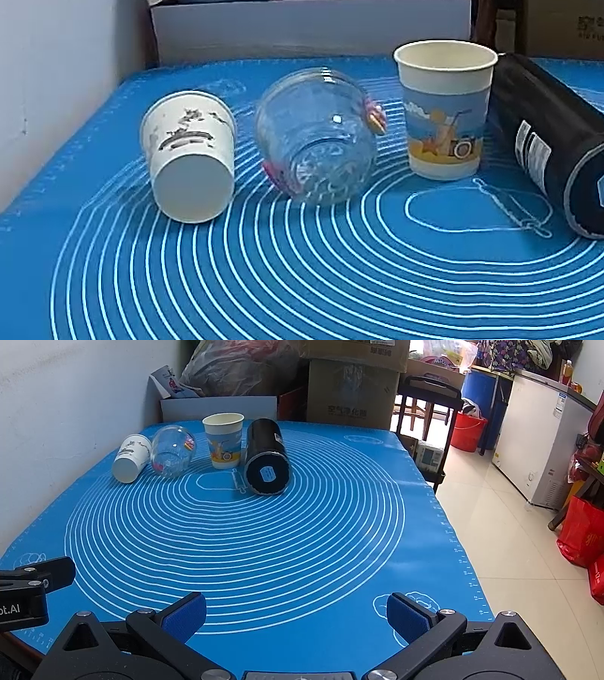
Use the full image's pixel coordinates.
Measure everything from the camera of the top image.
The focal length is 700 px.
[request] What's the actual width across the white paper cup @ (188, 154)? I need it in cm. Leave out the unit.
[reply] 5.7
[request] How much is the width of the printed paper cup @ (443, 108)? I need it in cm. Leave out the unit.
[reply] 5.5
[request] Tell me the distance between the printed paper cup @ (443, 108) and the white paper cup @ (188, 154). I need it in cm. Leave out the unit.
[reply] 16.5
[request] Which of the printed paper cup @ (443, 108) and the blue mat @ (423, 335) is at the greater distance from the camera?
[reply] printed paper cup
